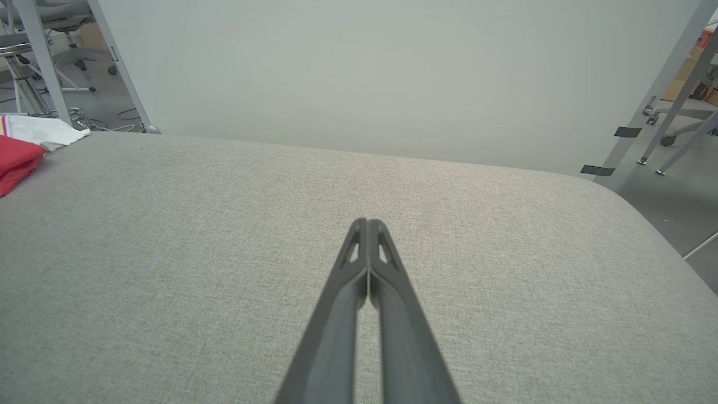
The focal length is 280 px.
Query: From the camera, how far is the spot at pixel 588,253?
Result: 28.7 centimetres
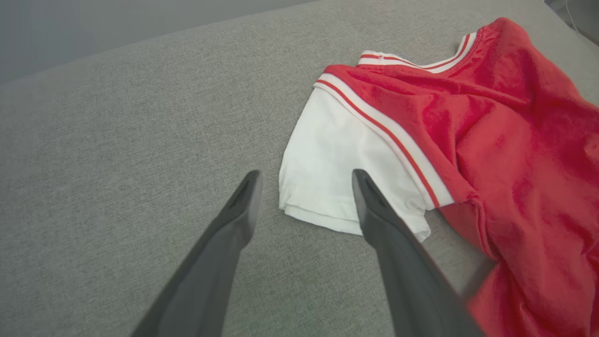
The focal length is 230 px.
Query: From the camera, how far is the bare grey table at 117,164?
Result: 17.9 centimetres
